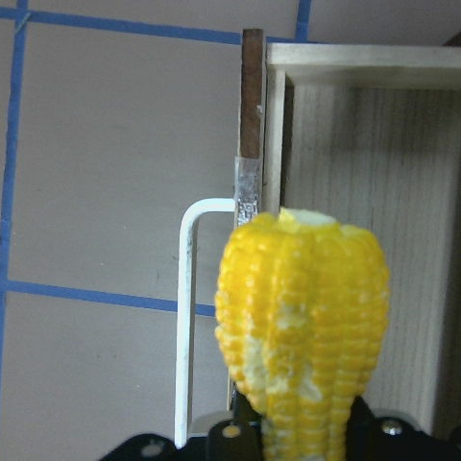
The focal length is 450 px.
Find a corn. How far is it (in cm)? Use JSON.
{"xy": [303, 300], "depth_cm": 11.0}
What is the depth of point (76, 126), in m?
0.392
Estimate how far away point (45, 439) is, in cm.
42.3
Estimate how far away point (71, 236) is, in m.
0.402
